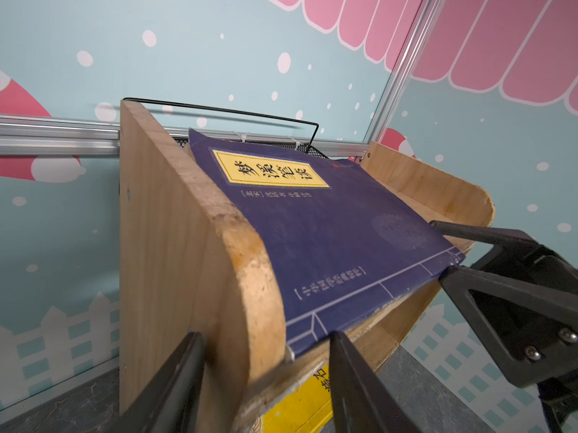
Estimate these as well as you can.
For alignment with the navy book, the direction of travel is right.
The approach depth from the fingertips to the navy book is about 0.053 m.
